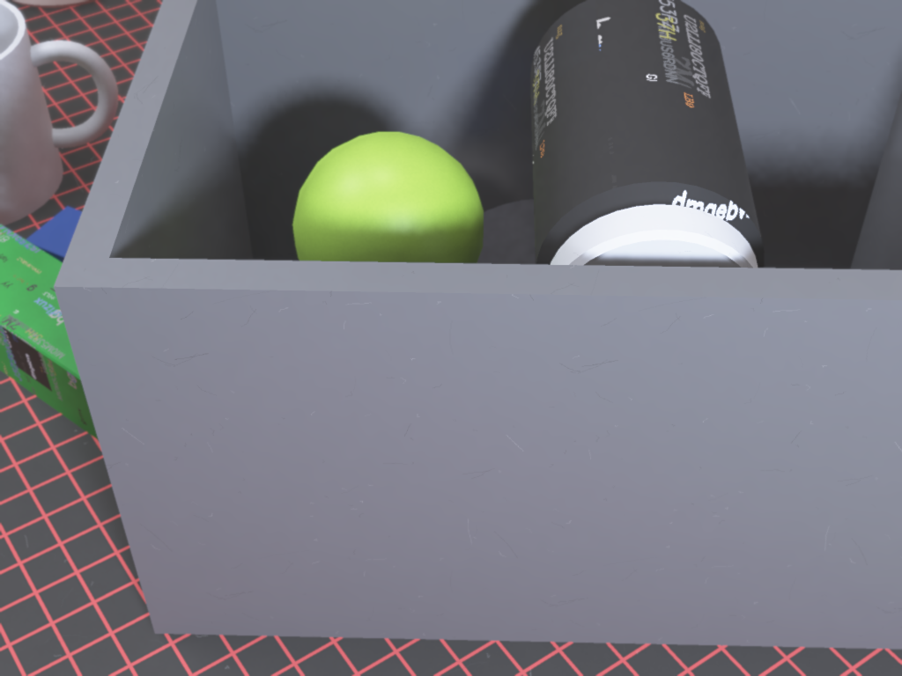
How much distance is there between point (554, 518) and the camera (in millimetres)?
410

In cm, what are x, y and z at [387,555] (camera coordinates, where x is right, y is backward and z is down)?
(-2.2, -42.7, 7.4)

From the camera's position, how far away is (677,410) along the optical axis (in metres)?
0.373

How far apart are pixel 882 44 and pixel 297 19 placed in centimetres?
23.1

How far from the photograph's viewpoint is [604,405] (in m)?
0.373

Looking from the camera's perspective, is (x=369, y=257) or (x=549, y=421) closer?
(x=549, y=421)

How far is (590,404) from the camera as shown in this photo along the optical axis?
1.222 feet

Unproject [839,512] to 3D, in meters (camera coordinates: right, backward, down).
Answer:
(0.125, -0.405, 0.056)

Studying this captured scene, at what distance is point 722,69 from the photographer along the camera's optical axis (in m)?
0.436

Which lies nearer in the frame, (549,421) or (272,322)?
(272,322)

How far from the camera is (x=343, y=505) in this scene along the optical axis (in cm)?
40.8

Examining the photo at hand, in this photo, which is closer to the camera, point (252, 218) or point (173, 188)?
point (173, 188)

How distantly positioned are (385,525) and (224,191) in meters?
0.172

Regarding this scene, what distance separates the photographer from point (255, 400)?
375 millimetres

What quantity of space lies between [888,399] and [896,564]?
0.083 m

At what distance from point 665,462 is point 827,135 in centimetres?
20.7

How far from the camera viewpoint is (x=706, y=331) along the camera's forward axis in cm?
35.1
